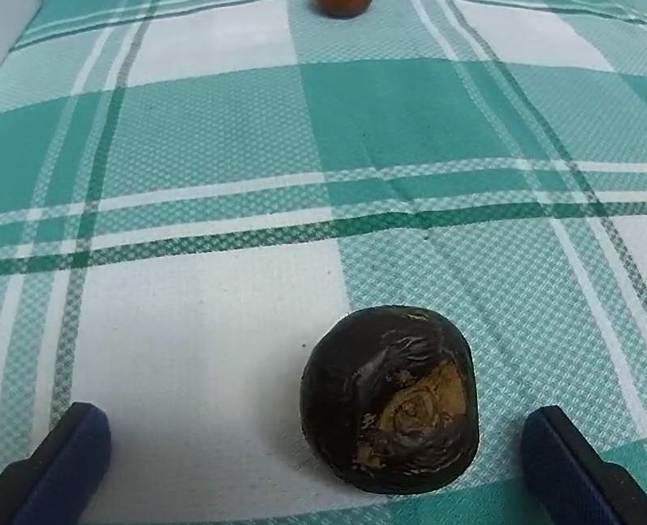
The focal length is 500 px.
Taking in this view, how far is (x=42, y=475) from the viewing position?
3.00 inches

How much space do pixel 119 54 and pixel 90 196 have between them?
0.106m

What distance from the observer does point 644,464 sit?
0.102 m

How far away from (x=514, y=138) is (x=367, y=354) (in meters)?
0.125

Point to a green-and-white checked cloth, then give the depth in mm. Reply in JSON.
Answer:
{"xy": [236, 121], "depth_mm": 183}

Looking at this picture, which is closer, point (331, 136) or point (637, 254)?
point (637, 254)

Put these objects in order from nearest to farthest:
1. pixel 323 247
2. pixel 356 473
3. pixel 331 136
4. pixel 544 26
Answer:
pixel 356 473
pixel 323 247
pixel 331 136
pixel 544 26

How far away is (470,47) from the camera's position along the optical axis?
0.733 ft

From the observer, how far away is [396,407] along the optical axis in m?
0.092

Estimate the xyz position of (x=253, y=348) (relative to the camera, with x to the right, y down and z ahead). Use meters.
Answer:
(-0.018, 0.022, 0.125)

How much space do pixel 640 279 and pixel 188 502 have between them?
0.482 ft

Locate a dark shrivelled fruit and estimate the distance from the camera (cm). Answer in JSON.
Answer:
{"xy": [387, 398], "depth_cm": 9.2}

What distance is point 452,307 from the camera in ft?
0.433

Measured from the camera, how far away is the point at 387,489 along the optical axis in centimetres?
9.3

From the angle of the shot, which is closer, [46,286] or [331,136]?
[46,286]

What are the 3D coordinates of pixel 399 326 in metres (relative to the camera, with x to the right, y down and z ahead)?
(0.015, 0.013, 0.097)

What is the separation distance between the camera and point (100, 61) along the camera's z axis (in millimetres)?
219

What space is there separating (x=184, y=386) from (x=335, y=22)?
0.200 metres

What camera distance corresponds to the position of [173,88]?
0.200 meters
